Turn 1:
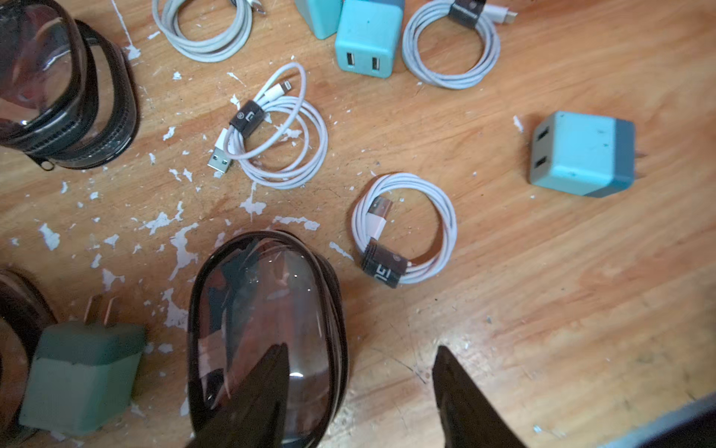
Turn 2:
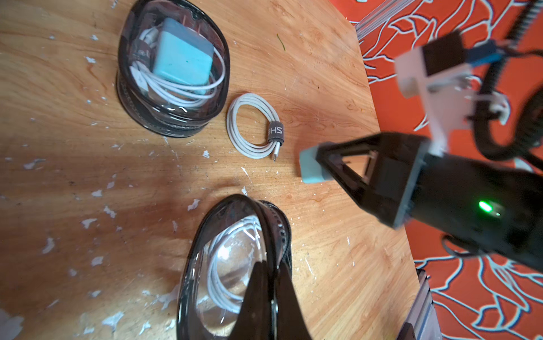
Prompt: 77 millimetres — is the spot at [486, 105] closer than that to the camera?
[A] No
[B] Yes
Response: A

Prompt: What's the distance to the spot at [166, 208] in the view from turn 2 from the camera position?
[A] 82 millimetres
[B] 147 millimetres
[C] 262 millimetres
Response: B

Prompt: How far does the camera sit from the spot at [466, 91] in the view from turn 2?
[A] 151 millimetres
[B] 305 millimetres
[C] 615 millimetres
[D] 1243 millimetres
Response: A

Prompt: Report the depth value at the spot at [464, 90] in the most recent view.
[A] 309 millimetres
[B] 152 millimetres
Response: B

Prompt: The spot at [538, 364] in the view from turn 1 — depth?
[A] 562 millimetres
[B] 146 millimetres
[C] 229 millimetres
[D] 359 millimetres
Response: B

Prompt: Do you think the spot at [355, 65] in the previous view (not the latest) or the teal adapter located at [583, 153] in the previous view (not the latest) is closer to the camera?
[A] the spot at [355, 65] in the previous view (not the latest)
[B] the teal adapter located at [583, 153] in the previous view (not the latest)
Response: B

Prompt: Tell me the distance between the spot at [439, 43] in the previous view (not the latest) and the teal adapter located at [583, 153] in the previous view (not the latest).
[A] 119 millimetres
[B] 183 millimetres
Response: A

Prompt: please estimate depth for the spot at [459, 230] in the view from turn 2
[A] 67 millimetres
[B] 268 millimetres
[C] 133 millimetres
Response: C

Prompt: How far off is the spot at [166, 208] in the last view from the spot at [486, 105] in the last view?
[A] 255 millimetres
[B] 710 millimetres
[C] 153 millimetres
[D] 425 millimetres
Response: A

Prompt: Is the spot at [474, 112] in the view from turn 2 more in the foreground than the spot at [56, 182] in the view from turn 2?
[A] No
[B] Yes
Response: A

